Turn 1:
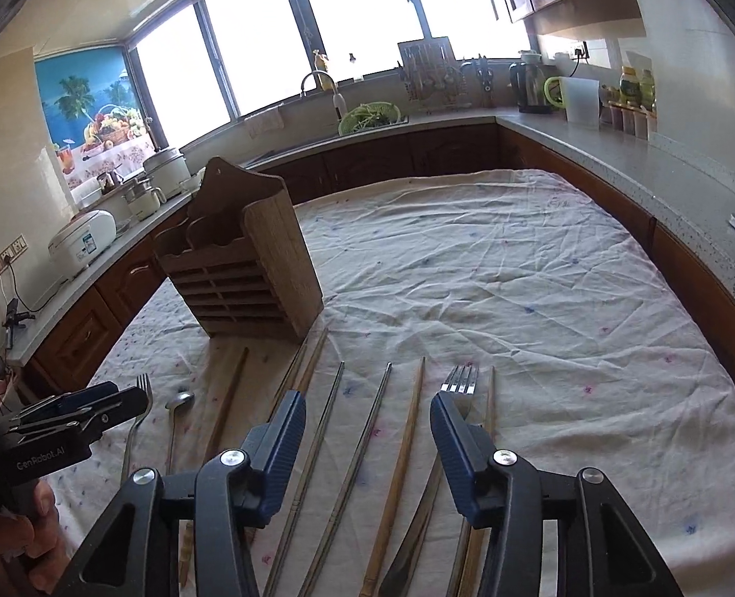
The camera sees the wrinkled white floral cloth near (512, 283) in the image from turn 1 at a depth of two hundred eighty-six millimetres.
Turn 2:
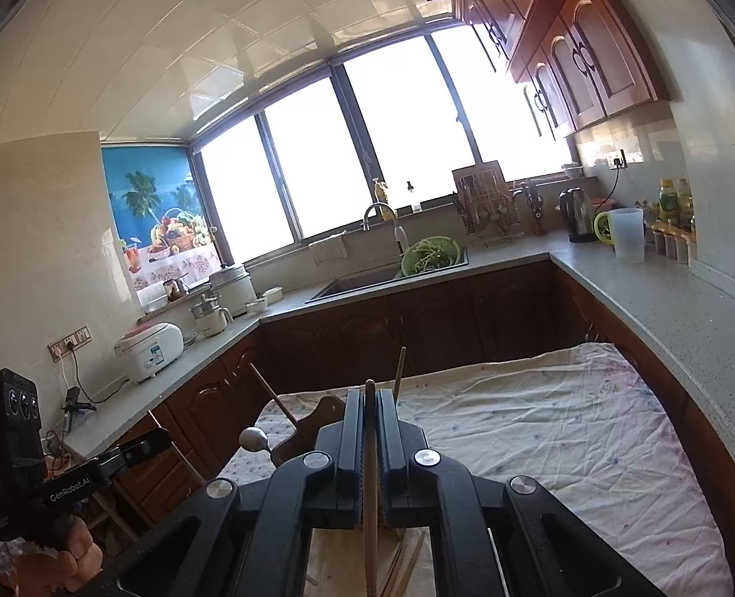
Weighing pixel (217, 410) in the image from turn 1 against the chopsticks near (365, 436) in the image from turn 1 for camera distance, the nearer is the chopsticks near (365, 436) in the image from turn 1.
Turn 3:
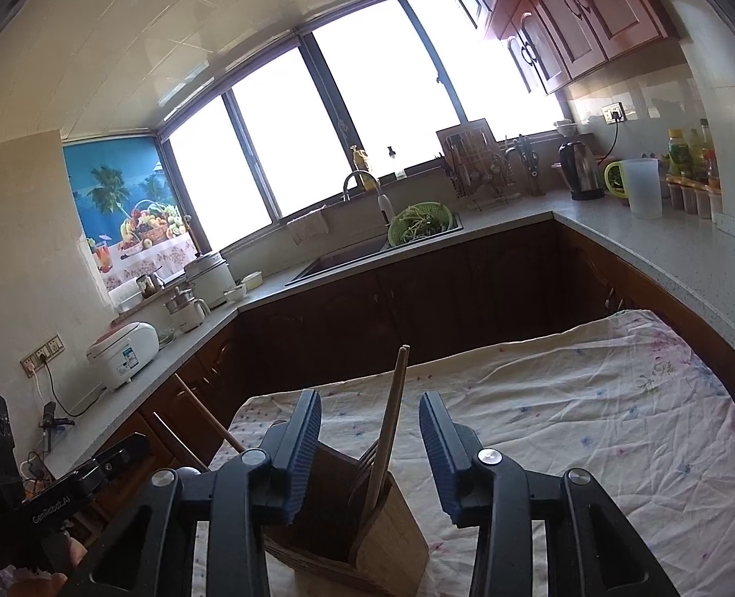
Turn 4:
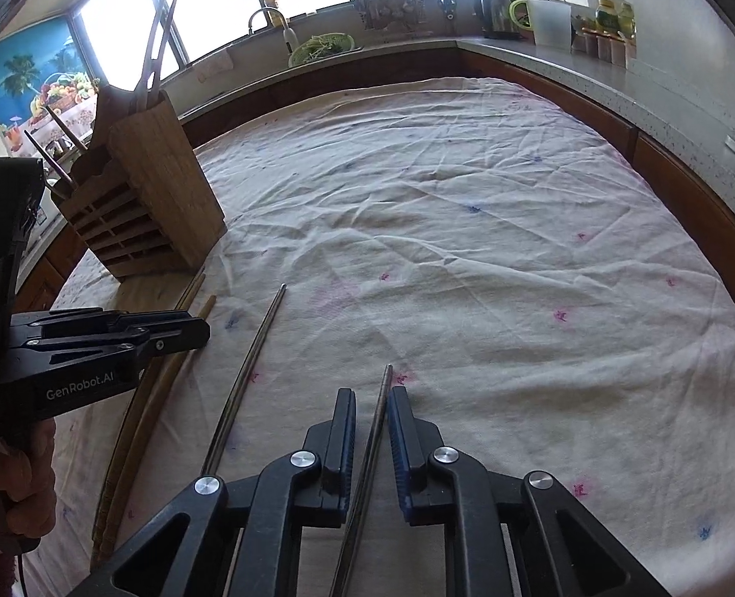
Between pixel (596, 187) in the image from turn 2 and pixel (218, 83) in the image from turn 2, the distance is two thousand four hundred thirty-two millimetres.
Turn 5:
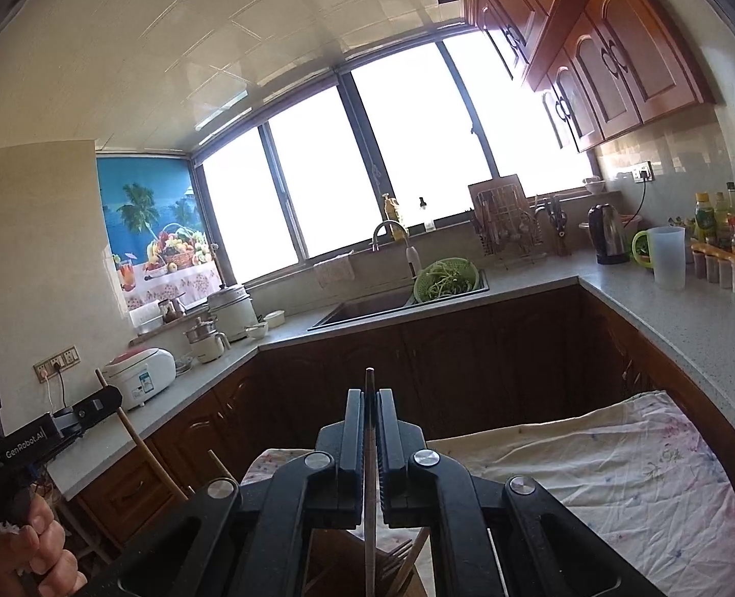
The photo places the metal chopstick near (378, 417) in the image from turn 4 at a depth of one hundred twenty-two millimetres.
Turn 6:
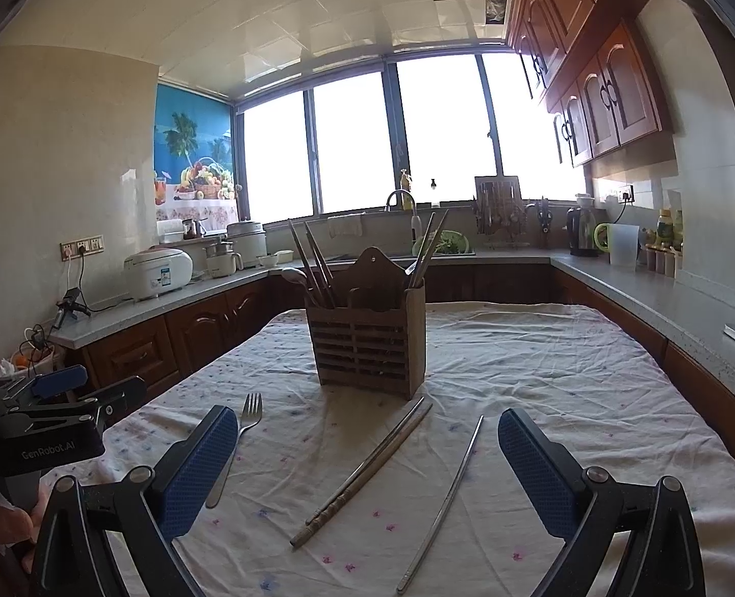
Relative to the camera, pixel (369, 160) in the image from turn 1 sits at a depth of one thousand one hundred eighty-nine millimetres.
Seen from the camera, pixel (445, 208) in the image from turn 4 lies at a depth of two hundred one millimetres.
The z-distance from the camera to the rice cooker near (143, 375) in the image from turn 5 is one thousand twenty-seven millimetres.
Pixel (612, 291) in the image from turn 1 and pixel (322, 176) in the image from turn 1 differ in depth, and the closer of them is pixel (612, 291) in the image from turn 1.
